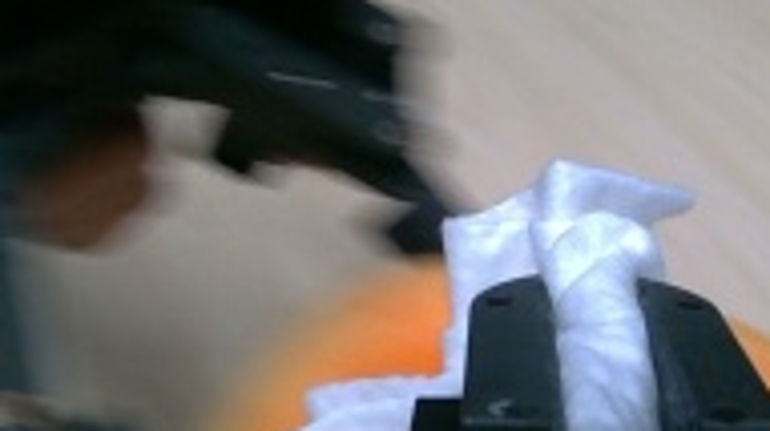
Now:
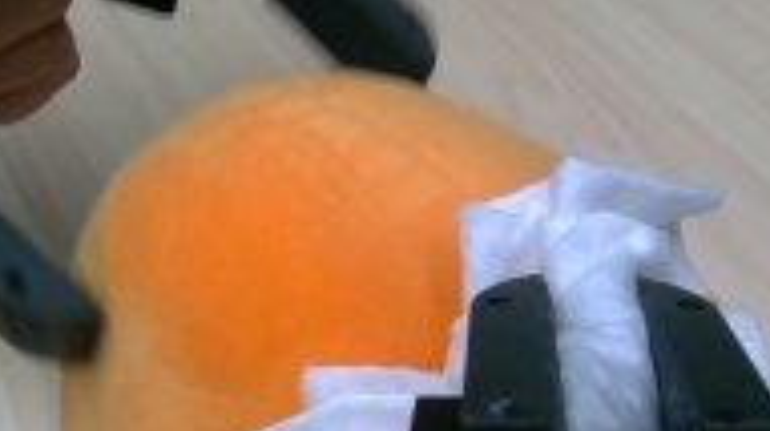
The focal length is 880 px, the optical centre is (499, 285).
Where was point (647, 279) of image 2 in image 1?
on the gripper
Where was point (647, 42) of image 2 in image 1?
[691, 174]
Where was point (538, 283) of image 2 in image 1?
moved
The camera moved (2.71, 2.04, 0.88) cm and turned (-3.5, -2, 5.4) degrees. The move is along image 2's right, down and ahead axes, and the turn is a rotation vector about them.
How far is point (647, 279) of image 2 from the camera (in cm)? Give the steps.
Same point in image 1: it moves with the camera, so can't triangulate
Depth: about 10.6 cm
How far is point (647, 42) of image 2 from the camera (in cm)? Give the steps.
Same point in image 1: (691, 174)
Lens distortion: small
Corrected for the turn = (691, 174) rotated by (3.5, 2, -5.4) degrees = (711, 98)
Shift in x = 711 - 647 = 64 px
Pixels from centre = 711 - 499 = 212 px
Depth = (focal length * move right - pixels from centre * move ahead) / shift = (880 * 2.71 - 212 * 0.88) / 64 = (2384.8 - 186.56) / 64 = 2198.24 / 64 = 34.3 cm
